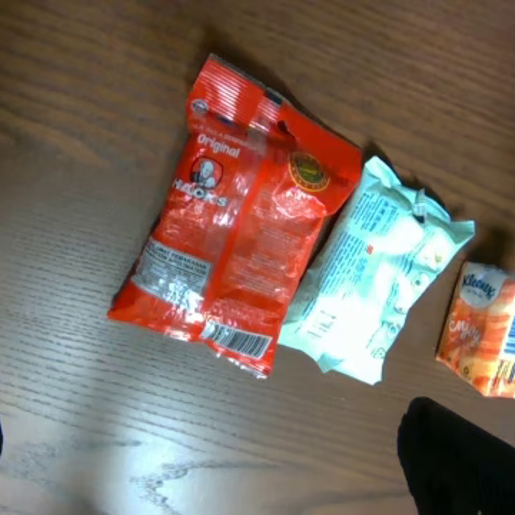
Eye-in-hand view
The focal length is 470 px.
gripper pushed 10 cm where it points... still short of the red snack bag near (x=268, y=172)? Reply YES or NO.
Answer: YES
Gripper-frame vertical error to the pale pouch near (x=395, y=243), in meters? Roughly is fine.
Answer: down 0.04 m
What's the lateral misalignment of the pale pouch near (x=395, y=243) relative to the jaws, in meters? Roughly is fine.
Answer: right 0.12 m
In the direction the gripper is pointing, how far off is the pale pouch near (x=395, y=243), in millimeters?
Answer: 188 mm
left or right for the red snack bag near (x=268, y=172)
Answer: right
